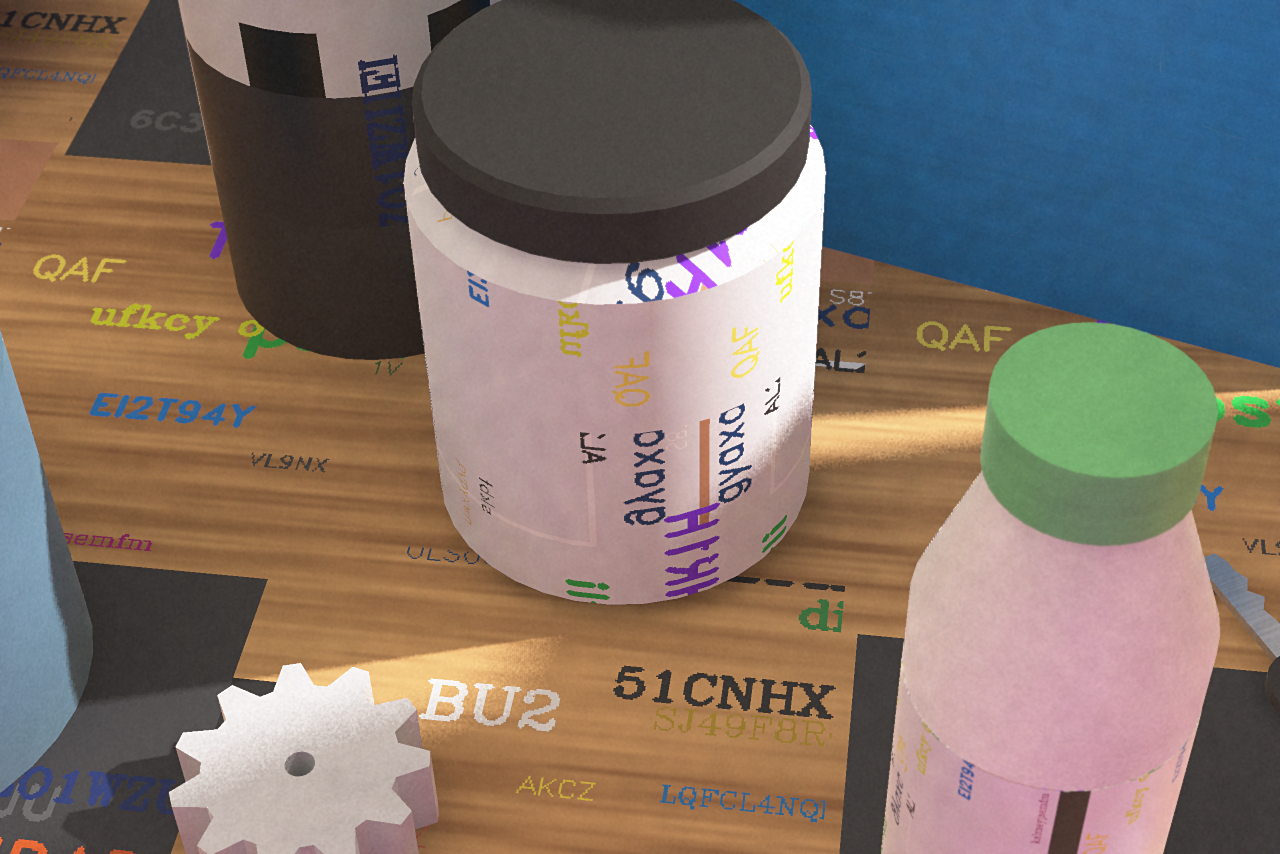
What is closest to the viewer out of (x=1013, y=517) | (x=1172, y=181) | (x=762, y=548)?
(x=1013, y=517)

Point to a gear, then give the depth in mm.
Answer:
(306, 772), 395 mm

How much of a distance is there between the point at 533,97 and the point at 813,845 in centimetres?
15.0

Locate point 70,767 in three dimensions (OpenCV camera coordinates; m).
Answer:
(-0.113, 0.067, 0.411)

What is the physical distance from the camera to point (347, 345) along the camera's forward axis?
492mm

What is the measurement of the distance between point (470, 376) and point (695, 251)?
0.054 meters

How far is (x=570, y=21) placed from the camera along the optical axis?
0.403 metres

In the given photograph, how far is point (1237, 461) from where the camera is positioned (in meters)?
0.465

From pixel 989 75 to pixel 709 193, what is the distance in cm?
12.7

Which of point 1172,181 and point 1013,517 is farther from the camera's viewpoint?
point 1172,181

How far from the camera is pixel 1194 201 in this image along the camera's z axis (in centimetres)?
46.6

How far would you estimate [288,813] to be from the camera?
38.0 centimetres

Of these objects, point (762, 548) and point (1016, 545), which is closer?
point (1016, 545)

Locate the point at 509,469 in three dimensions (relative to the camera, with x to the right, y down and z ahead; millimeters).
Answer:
(-26, 8, 412)

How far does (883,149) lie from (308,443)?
0.498 ft

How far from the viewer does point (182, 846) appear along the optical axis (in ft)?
1.303

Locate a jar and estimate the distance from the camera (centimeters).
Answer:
[618, 289], 37.3 centimeters

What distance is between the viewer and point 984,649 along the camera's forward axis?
0.292 meters

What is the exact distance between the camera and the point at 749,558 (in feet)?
1.428
